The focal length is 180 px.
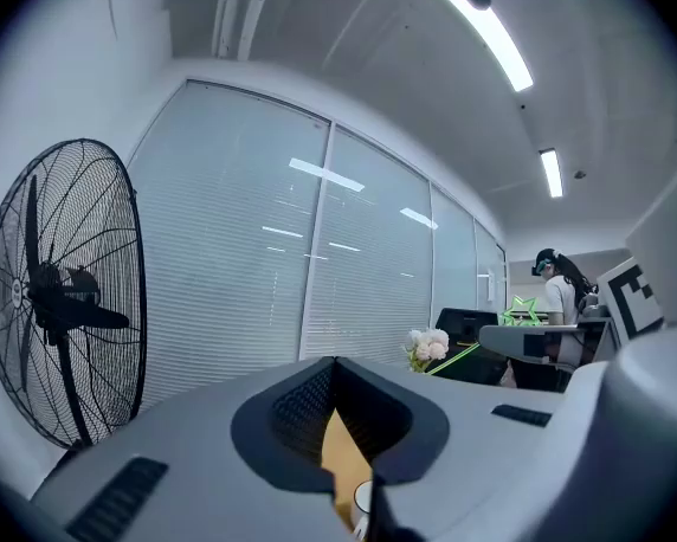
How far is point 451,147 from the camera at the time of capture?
1.973m

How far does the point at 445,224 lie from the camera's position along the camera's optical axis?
1684 millimetres

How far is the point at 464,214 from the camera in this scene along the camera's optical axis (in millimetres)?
1990

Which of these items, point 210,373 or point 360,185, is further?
point 360,185

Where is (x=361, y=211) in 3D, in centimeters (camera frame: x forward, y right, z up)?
(114.0, 15.2, 39.6)

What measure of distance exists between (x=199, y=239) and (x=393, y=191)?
52.62 inches

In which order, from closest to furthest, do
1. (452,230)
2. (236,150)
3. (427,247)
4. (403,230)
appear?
(236,150), (403,230), (427,247), (452,230)

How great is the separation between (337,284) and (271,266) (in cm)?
37.7

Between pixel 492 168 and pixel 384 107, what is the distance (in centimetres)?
210.5

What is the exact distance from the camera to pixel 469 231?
2.002 meters

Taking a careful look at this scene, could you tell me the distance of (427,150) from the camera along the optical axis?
1703mm

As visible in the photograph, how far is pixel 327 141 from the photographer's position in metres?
1.065

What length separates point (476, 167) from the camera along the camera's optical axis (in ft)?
7.159

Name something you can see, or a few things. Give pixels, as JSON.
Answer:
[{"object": "cup", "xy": [365, 502]}]

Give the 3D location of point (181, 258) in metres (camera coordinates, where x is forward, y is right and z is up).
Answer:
(0.650, -0.700, 0.055)

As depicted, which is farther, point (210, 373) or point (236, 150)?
point (236, 150)

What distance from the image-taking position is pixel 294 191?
93.0 cm

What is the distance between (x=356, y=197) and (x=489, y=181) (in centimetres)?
293.7
